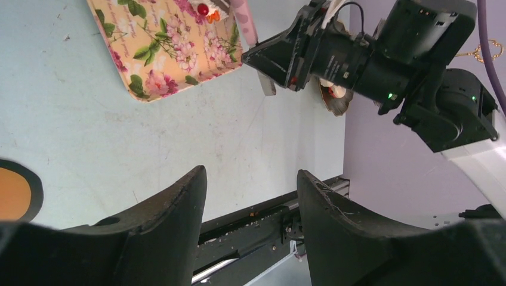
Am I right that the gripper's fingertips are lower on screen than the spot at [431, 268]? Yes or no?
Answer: No
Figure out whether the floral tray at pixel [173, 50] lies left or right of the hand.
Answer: Left
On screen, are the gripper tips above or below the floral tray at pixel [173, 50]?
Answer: Below
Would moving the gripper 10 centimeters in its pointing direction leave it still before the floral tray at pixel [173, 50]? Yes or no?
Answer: Yes
